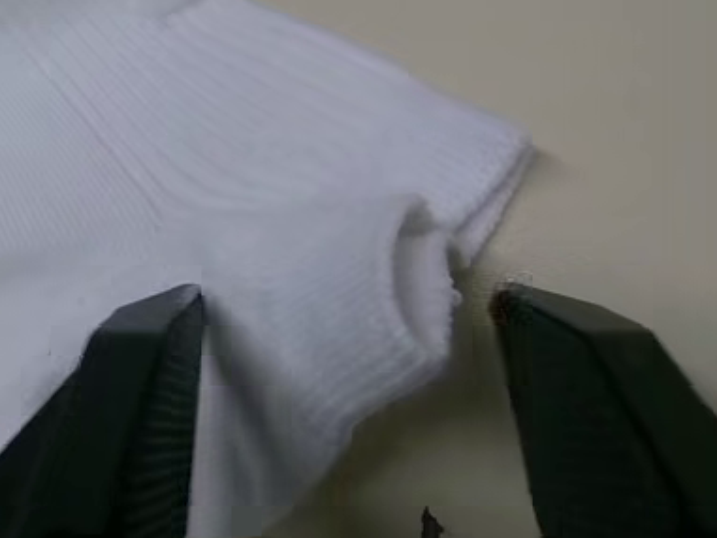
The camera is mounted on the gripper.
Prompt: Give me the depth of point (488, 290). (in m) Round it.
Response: roughly 0.11 m

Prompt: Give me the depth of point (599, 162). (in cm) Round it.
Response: roughly 12 cm

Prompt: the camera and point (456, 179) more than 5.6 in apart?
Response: no

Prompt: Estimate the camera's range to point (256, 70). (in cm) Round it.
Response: roughly 13 cm

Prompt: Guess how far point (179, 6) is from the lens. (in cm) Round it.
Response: roughly 13 cm

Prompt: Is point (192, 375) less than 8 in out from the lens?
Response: yes

